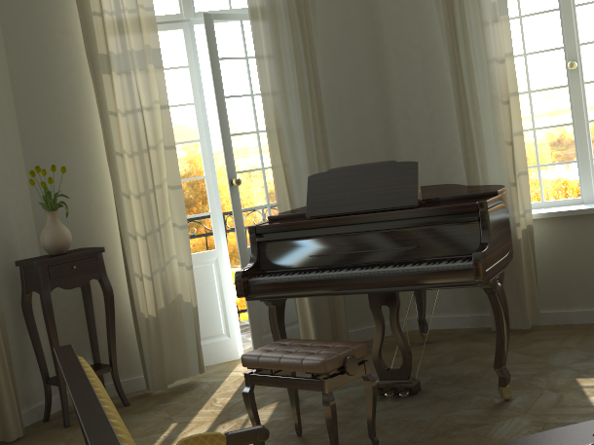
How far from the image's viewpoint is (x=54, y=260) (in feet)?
18.4

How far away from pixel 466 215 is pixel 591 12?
258 centimetres

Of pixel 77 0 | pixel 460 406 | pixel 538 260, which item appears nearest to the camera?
pixel 460 406

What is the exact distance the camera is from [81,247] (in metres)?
6.20

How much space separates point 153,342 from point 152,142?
4.70ft

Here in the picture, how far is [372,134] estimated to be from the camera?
6.90 meters

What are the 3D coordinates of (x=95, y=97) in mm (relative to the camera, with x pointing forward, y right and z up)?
(6008, -1401, 868)

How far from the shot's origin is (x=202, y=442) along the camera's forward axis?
2.70m

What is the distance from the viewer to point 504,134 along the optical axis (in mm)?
6298

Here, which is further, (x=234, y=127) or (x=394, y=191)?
(x=234, y=127)

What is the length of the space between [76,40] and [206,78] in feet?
25.5

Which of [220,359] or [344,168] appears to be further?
[220,359]

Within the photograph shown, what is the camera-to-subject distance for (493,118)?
249 inches

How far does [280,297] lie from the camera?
16.7 ft

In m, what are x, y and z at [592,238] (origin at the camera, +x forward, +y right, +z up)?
(6.36, 2.17, -0.11)

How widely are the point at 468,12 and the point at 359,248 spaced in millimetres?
2344

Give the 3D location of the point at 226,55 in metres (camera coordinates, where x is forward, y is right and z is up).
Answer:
(6.59, -0.54, 1.27)

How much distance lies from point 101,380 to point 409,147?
2.96m

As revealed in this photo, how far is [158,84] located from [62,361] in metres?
4.09

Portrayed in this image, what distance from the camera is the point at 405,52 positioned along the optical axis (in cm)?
679

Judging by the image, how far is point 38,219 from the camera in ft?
20.0

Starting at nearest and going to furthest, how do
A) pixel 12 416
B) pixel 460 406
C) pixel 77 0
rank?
pixel 460 406 < pixel 12 416 < pixel 77 0

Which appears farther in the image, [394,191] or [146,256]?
[146,256]
